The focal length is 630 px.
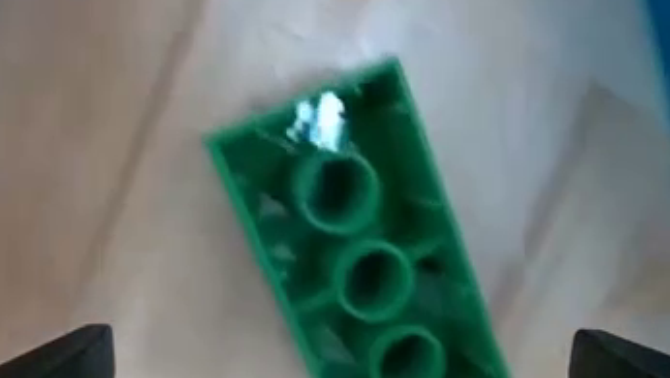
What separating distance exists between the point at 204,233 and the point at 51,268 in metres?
0.029

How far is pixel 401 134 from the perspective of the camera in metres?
0.101

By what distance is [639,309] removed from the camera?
0.479ft

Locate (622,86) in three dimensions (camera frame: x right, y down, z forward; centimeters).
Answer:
(6.0, -2.1, 13.9)

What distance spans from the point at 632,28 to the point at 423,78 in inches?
1.86

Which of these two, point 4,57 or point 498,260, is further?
point 498,260

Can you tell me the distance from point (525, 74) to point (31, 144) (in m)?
0.096

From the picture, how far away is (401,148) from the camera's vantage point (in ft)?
0.337

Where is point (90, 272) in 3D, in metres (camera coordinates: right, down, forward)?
(-0.045, 0.015, 0.112)

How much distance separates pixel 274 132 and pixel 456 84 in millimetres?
47

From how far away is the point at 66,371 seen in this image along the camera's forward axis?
0.274 feet

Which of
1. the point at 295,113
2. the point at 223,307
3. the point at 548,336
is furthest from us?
the point at 548,336

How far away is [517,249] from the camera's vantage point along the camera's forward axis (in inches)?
5.36

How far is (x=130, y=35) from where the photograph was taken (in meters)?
0.111

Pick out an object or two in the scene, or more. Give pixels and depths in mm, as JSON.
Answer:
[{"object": "green brick", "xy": [359, 320], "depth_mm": 107}]

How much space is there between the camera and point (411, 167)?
103mm

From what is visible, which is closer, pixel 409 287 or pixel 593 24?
pixel 409 287

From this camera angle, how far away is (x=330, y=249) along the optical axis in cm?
10.3
